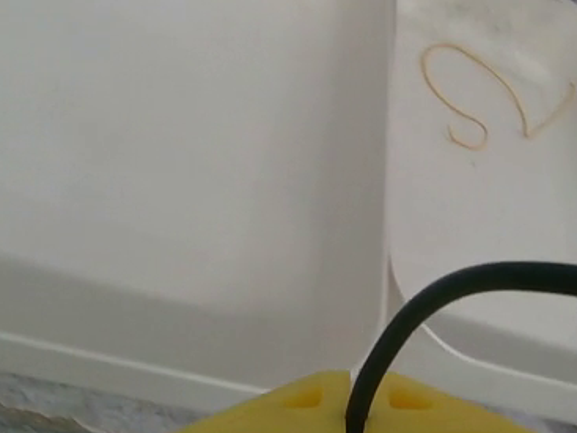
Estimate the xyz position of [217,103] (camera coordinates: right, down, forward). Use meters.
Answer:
(-0.044, -0.072, 0.392)

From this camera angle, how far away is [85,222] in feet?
1.059

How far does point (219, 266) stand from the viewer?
0.340m

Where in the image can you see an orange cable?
[513, 92]

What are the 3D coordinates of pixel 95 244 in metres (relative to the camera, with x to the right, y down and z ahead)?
(-0.096, 0.014, 0.319)

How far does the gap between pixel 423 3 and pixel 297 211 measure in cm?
26.8

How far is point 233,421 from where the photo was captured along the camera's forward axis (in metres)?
0.077

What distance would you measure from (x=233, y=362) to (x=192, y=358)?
0.020 m

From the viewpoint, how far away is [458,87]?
0.509 metres

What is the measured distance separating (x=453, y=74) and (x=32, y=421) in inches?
15.90

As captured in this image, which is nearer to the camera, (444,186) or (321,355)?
(321,355)

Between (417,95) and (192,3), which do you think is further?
(417,95)

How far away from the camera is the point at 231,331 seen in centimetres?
32.5

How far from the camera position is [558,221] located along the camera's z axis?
48.7 cm

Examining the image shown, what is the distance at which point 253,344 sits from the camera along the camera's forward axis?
325mm

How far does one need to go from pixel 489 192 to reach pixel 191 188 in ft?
0.774

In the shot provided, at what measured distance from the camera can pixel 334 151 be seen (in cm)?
39.0

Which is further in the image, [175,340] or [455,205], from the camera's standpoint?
[455,205]
